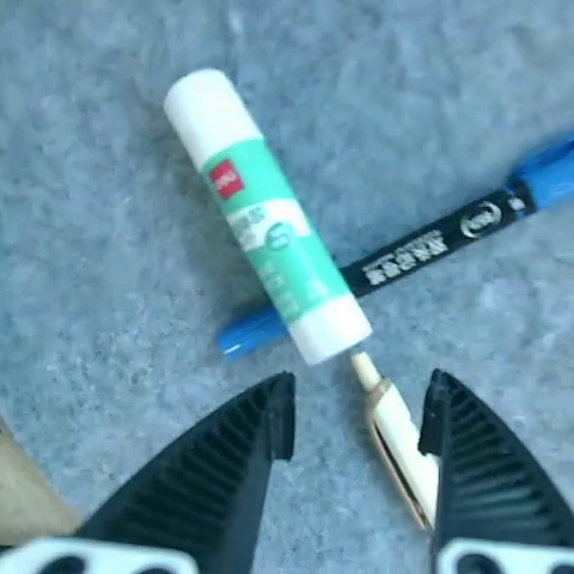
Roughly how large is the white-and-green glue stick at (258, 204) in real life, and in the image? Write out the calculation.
Physical span ≈ 8.0 cm
Edge pixels: (186, 76), (342, 351)
Span in the image = sqrt((342 - 186)^2 + (351 - 76)^2) = 316 px
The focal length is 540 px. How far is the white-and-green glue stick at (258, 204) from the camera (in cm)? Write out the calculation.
Distance from the camera = focal length * physical span / span in the image = 540 * 8.0 / 316 = 13.7 cm
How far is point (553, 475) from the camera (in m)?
0.169
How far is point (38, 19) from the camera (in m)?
0.156
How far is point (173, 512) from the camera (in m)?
0.084
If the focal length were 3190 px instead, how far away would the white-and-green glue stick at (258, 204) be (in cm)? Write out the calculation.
Distance from the camera = focal length * physical span / span in the image = 3190 * 8.0 / 316 = 80.8 cm
